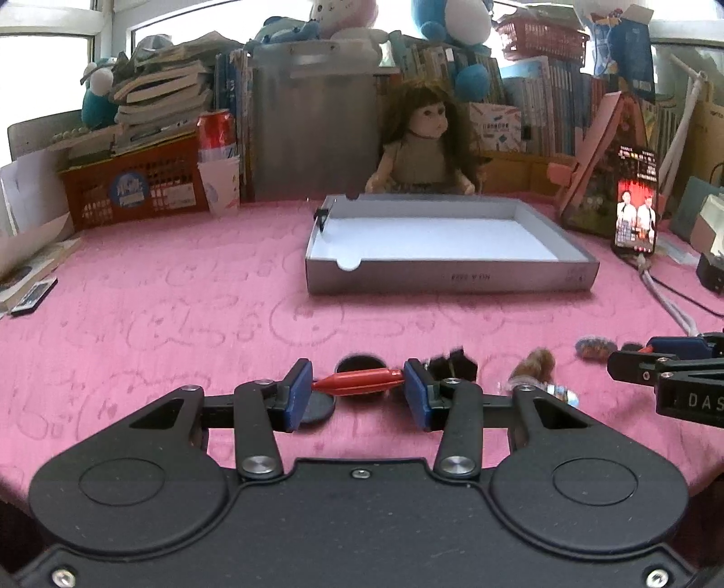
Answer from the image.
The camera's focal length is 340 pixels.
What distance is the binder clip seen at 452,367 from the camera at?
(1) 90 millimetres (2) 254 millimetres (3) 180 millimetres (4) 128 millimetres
3
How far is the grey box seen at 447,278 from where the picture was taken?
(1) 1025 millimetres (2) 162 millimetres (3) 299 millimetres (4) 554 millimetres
3
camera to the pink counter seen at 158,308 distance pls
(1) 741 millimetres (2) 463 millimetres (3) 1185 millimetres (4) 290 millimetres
4
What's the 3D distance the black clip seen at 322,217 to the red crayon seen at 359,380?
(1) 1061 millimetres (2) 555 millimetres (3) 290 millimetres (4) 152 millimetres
3
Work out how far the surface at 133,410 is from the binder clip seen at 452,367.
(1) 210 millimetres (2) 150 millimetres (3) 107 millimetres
1
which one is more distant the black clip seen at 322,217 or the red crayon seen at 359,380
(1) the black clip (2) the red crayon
1
